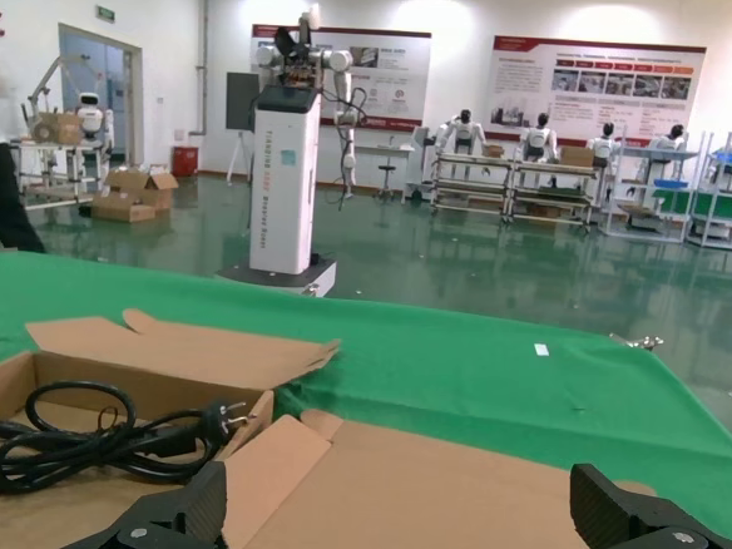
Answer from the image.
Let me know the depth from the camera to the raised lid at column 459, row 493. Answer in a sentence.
Seen from the camera, the raised lid at column 459, row 493 lies at a depth of 0.39m.
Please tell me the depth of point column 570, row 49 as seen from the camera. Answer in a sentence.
In camera coordinates, point column 570, row 49 has a depth of 5.84m.
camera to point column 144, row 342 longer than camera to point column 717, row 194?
nope
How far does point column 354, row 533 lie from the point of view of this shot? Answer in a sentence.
Looking through the camera, point column 354, row 533 is about 0.33m away.
